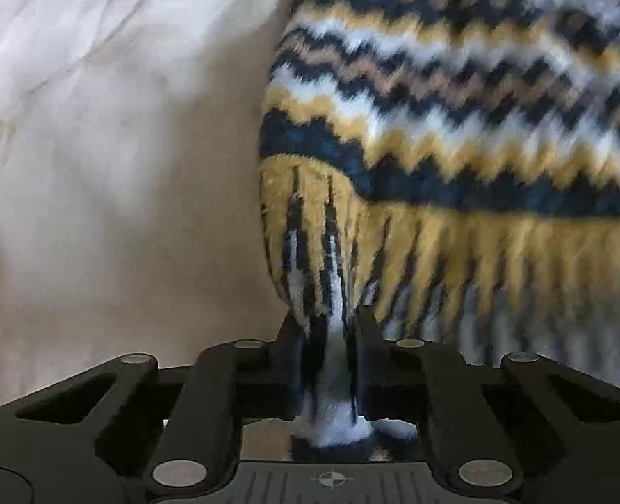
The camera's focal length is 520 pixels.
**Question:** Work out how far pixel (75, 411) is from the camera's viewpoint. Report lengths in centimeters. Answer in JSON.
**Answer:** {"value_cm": 8.2}

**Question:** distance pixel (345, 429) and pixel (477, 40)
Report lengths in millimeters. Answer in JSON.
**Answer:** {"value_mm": 183}

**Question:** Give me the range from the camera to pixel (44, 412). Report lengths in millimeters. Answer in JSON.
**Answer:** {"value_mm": 77}

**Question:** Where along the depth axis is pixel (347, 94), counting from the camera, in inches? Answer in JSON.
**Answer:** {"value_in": 7.8}

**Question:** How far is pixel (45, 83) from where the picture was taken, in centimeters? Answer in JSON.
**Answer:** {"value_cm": 21.0}

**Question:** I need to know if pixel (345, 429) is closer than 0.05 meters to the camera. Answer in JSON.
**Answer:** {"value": false}

